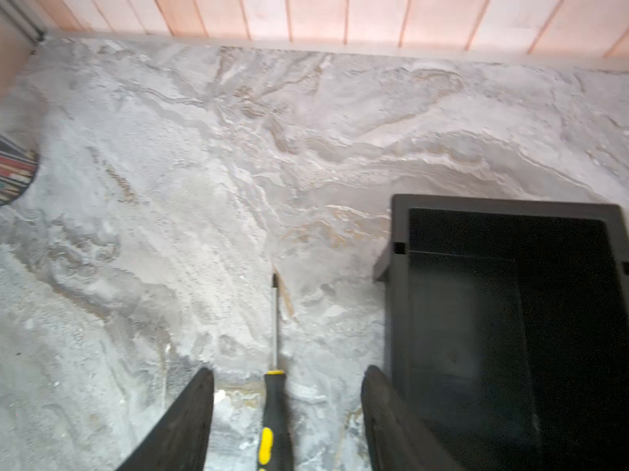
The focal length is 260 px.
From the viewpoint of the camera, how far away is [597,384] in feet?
0.551

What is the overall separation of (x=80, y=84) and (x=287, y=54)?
316 millimetres

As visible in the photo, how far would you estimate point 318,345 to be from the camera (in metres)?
0.223

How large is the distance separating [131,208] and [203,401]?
0.280m

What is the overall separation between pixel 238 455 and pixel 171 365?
3.50 inches

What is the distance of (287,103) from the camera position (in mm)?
313

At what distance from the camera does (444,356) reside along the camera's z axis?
0.699ft

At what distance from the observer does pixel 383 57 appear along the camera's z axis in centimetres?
32.2

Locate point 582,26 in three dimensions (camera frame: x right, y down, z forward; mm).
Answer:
(276, -202, 294)

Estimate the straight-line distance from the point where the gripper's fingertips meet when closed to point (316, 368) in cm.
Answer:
13.3

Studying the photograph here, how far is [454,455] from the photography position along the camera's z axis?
0.193 metres

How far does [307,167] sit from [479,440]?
0.823ft

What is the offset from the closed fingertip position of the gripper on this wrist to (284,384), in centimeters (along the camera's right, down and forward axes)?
(-1.8, 6.2, 11.8)

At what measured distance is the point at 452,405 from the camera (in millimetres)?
203

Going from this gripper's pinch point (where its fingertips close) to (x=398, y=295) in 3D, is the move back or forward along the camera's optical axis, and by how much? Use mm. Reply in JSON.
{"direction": "forward", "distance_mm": 57}

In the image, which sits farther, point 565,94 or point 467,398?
point 565,94

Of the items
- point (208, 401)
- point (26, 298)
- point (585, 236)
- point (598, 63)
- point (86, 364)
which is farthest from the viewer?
point (598, 63)

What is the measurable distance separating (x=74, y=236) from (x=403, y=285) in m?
0.347

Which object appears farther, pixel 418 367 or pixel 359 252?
pixel 359 252

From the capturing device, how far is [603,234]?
0.553 feet

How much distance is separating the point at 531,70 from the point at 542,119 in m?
0.061

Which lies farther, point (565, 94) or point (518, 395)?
point (565, 94)

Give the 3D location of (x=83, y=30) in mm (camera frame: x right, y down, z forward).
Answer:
(-389, -323, 413)

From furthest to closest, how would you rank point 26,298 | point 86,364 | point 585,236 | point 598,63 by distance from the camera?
1. point 598,63
2. point 26,298
3. point 86,364
4. point 585,236

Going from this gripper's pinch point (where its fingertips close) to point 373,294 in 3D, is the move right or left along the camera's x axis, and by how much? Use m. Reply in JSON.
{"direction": "right", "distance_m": 0.057}

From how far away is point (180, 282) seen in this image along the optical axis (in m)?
0.251

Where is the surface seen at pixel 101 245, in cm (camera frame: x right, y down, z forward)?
(-23.4, 1.0, 27.3)
